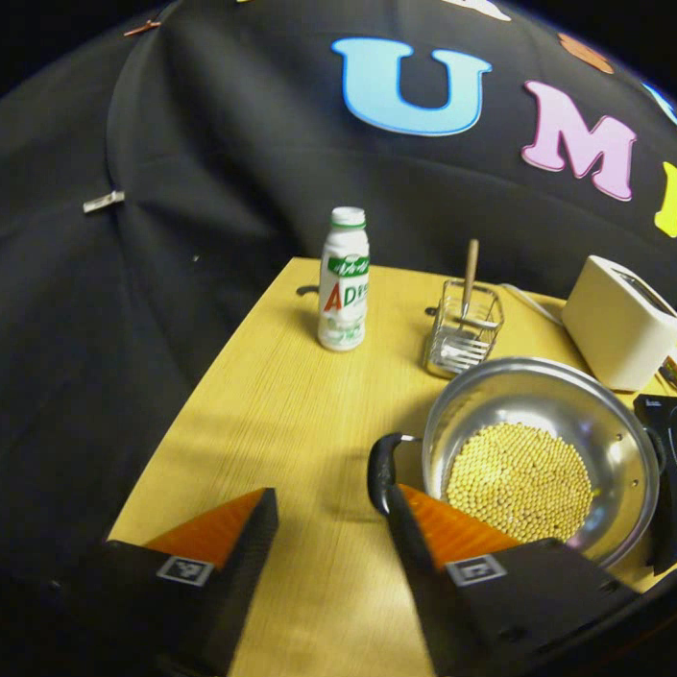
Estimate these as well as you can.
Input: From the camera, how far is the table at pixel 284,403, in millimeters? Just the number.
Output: 334
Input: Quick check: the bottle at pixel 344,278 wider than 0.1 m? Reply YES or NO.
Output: NO
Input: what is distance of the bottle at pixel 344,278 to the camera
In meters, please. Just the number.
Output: 0.332
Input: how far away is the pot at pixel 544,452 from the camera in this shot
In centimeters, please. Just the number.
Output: 28.0
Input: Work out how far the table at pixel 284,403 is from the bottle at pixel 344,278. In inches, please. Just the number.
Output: 6.6
